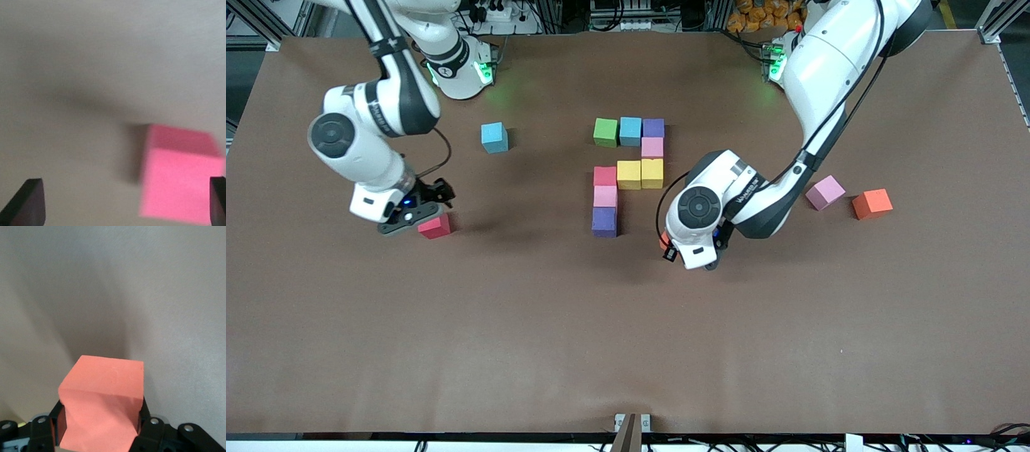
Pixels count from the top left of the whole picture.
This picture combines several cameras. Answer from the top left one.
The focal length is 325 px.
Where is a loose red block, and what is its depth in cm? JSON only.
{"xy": [180, 175], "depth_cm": 25.2}
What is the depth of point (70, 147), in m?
0.31
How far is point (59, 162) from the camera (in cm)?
31.0
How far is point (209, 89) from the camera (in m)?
0.30
